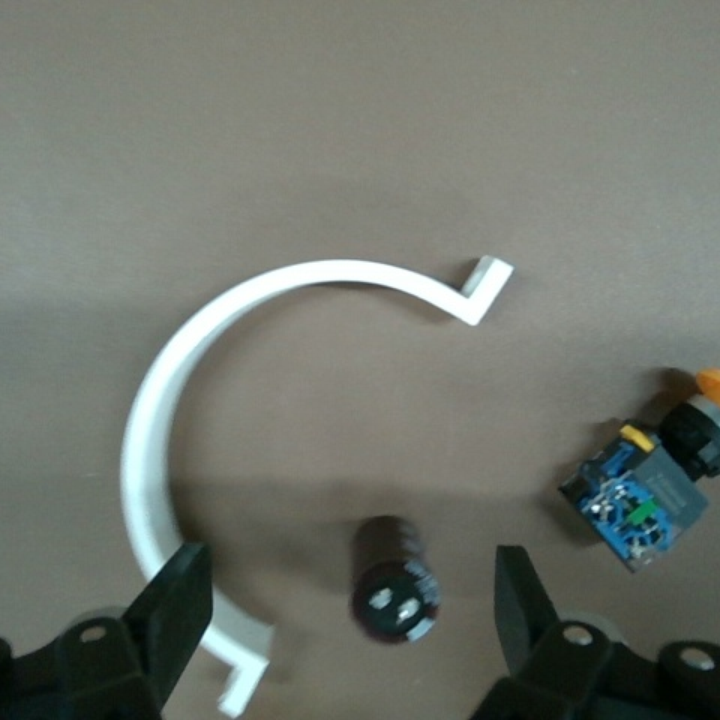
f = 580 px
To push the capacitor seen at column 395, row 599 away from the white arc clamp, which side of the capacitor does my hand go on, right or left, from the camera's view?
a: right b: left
b
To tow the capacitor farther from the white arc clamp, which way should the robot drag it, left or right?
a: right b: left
a
